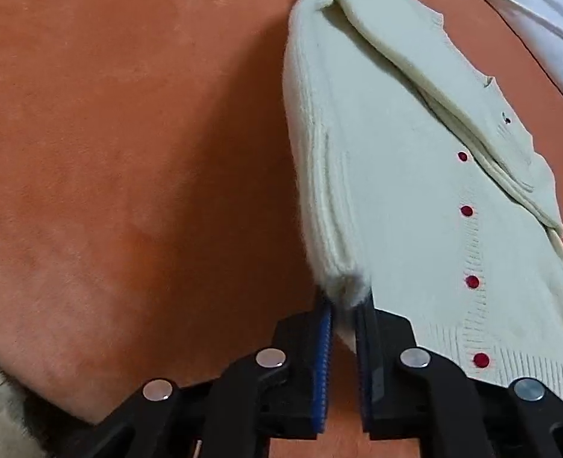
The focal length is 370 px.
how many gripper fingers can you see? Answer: two
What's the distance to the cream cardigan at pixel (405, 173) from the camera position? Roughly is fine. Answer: 30 cm
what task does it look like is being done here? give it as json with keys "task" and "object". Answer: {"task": "folding clothes", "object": "cream cardigan"}
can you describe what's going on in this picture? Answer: a black two-fingered gripper is at the edge of a cream knitted garment with a row of red buttons. the garment is spread out on an orange-brown surface, and one part of it is folded over. there's also a bit of white material in the top right corner.
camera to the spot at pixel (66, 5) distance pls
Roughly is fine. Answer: 18 cm
